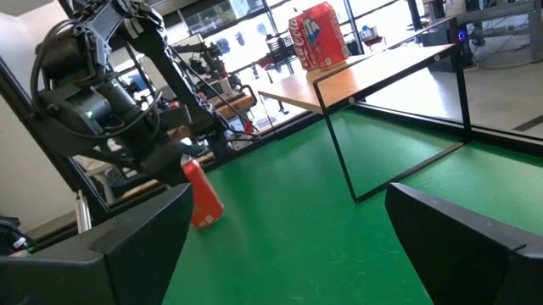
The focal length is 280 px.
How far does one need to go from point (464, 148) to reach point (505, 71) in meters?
3.152

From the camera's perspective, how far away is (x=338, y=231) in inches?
14.05

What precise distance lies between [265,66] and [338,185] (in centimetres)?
308.8

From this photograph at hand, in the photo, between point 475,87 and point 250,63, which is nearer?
point 475,87

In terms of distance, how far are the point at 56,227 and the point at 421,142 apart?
91.8cm

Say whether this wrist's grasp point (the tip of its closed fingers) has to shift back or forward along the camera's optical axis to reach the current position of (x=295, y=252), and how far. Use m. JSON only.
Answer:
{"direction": "forward", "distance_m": 0.247}

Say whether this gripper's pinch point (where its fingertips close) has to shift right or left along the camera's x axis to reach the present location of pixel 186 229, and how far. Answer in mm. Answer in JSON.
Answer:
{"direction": "left", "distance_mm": 41}

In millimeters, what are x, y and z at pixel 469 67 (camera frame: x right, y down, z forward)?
(2273, -989, 3125)

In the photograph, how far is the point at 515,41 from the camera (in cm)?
270.8

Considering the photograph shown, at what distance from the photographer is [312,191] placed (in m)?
0.466

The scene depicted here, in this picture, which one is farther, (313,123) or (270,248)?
(313,123)

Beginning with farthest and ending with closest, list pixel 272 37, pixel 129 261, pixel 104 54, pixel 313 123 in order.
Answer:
pixel 272 37 → pixel 313 123 → pixel 104 54 → pixel 129 261

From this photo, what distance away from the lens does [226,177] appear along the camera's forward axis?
2.226ft

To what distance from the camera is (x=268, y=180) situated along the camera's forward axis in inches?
22.49

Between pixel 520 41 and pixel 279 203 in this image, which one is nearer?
pixel 279 203

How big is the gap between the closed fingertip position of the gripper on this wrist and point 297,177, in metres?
0.428

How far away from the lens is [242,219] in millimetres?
476

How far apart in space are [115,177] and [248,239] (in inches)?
23.08

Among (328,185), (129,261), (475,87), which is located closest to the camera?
(129,261)

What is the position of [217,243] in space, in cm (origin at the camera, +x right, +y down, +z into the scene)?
(-8.6, 14.4, 43.9)

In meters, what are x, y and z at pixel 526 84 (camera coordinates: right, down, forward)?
(2.174, -0.590, 2.324)

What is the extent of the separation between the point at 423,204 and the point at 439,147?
0.418 metres

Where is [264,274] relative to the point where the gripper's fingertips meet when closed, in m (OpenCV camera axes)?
(-0.019, 0.132, 0.233)

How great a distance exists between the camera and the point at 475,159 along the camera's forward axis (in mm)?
381

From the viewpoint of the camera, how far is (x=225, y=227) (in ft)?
1.559

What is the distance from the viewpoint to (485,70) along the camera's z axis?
2.893 metres

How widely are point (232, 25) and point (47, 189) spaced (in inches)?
100.63
